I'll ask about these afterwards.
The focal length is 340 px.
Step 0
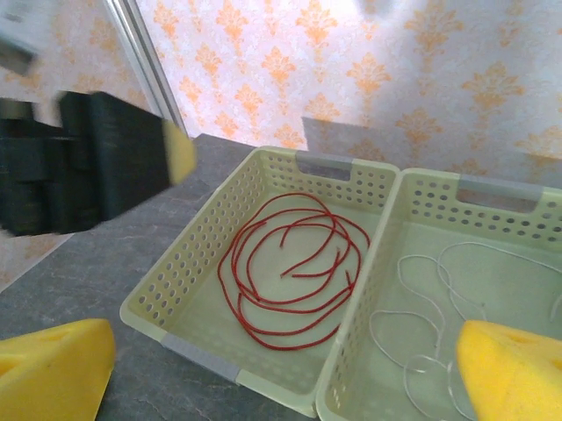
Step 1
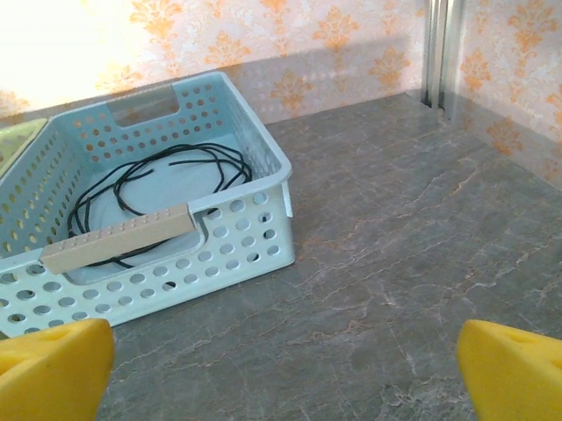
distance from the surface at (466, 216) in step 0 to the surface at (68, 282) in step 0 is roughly 53cm
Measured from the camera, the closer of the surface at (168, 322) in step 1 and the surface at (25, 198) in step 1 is the surface at (168, 322) in step 1.
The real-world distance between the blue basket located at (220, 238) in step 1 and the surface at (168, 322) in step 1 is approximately 7cm.
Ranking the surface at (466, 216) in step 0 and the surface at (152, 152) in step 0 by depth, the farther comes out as the surface at (466, 216) in step 0.
